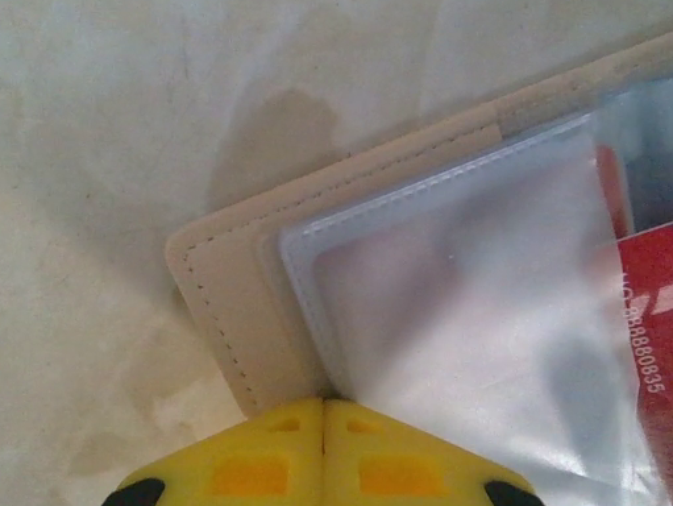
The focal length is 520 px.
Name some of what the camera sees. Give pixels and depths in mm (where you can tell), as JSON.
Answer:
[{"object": "clear pocket sheet", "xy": [486, 312]}, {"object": "tan cover", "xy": [223, 299], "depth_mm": 86}]

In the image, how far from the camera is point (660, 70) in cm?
9.4

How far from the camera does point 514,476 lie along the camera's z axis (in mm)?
68

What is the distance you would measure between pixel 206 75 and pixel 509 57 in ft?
0.163

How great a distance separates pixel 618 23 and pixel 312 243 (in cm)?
6.5

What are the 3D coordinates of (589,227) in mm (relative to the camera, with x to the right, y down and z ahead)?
(43, -4, 89)

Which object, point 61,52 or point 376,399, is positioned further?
point 376,399

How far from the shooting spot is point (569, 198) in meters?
0.088

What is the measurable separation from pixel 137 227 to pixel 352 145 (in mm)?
36

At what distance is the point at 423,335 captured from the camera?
90mm

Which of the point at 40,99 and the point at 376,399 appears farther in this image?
the point at 376,399

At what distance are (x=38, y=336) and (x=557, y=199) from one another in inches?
3.45

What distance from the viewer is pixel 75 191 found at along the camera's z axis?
0.076 metres

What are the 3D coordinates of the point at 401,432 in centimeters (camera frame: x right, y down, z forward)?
(1.0, 2.7, 7.8)

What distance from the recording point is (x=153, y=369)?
0.087 metres

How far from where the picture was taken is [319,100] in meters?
0.081

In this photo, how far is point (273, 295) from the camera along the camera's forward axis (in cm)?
8.8
